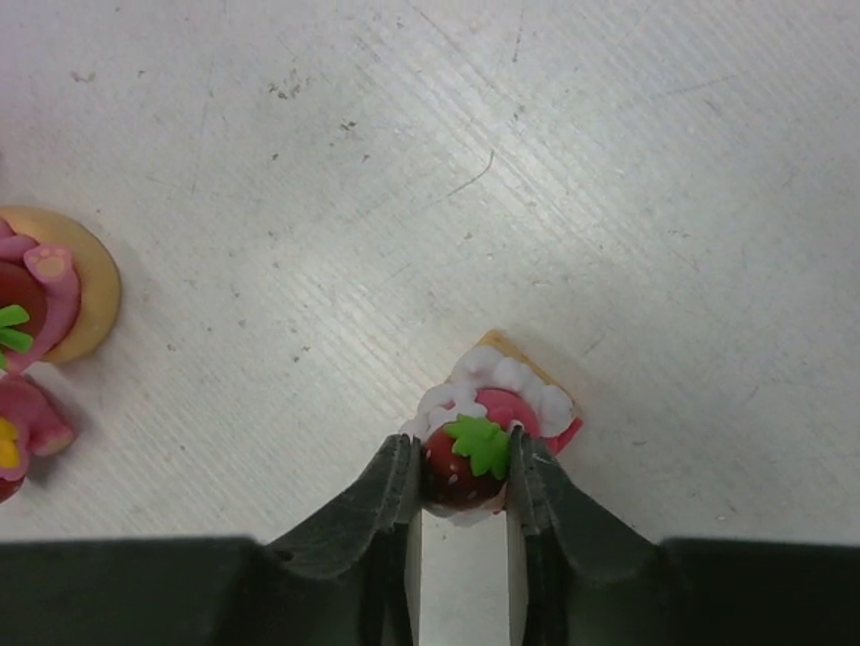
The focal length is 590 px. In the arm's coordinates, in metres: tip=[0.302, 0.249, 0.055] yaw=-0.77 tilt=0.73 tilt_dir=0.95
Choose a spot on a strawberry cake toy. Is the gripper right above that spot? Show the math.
Strawberry cake toy: at (61, 285)
Spot straight below the gripper: (459, 427)
Offset right in the picture ≈ -0.136 m
Offset up in the picture ≈ 0.034 m
Picture right, in the arm's axes = (cos(yaw), sin(yaw)) = (cos(-0.77), sin(-0.77)) = (0.718, -0.696)
Picture up, in the arm's axes = (-sin(yaw), cos(yaw)) = (0.696, 0.718)
Move = offset right × picture right + offset up × picture up = -0.136 × (0.718, -0.696) + 0.034 × (0.696, 0.718) = (-0.074, 0.119) m
New position = tip + move = (0.302, 0.249) + (-0.074, 0.119) = (0.228, 0.368) m
Length of the move = √((-0.074)² + 0.119²) = 0.140 m
Lined up (within 0.02 m)? 0.140 ≥ 0.02, so no
